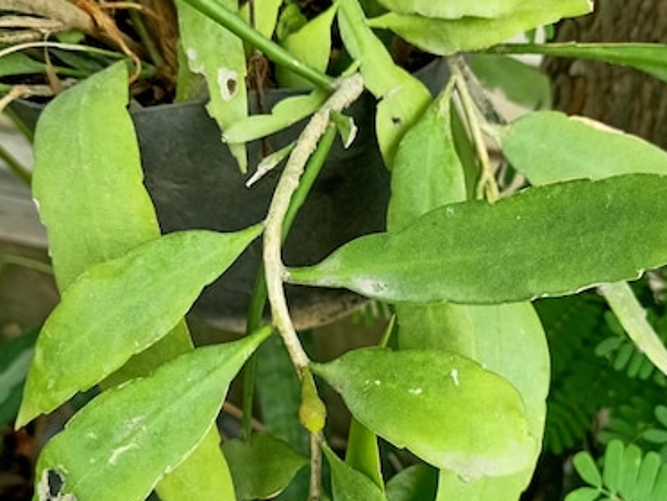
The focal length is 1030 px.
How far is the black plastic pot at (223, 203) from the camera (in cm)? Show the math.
Edges: (145, 185), (389, 185)
Physical span ≈ 11.3 cm
Apparent span = 389 - 145 = 244 px
Depth = focal length · physical span / apparent span = 1030 · 11.3 / 244 = 47.7 cm
